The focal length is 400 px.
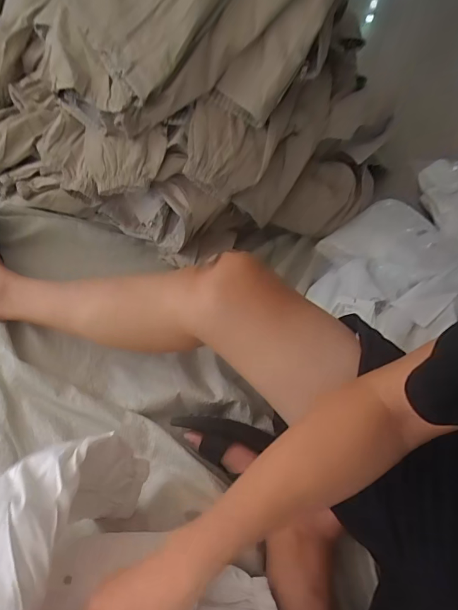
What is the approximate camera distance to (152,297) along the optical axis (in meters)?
0.576

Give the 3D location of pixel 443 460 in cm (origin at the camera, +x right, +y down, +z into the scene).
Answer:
(23.5, 18.5, 48.1)

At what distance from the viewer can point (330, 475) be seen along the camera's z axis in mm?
374

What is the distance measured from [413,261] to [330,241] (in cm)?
16.3

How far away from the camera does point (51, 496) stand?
14.03 inches

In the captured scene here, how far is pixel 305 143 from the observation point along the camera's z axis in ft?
3.224

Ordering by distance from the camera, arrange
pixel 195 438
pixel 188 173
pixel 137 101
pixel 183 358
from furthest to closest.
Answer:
pixel 188 173
pixel 137 101
pixel 183 358
pixel 195 438

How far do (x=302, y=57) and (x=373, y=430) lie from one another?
66.9 centimetres

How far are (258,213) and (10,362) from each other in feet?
1.955

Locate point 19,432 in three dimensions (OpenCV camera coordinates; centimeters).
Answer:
(-34.4, 20.7, 56.7)

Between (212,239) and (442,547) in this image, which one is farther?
(212,239)

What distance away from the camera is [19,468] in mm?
369

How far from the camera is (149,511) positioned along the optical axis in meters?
0.515

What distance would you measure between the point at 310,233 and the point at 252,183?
0.222 metres

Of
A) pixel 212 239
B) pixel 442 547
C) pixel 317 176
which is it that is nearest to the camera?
pixel 442 547

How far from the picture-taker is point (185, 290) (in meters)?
0.565

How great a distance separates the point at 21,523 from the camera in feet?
1.055

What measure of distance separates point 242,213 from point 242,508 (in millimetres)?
676

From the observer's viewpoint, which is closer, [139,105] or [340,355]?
[340,355]

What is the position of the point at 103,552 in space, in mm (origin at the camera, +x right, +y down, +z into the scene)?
(-161, 323, 434)

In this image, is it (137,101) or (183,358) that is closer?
(183,358)

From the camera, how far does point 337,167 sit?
1.070 m

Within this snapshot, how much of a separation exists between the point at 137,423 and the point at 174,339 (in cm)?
14.6
